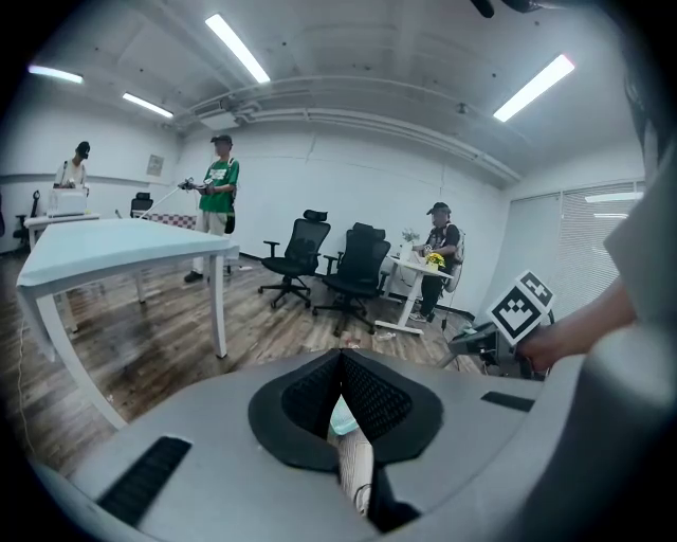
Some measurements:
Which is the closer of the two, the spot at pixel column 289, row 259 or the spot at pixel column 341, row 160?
the spot at pixel column 289, row 259
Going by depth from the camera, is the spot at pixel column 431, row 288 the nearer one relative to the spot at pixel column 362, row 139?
yep
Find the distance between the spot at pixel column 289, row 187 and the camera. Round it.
2.6 metres
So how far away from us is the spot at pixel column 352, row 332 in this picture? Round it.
1.5 metres
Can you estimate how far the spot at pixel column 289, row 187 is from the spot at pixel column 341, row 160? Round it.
1.0 metres
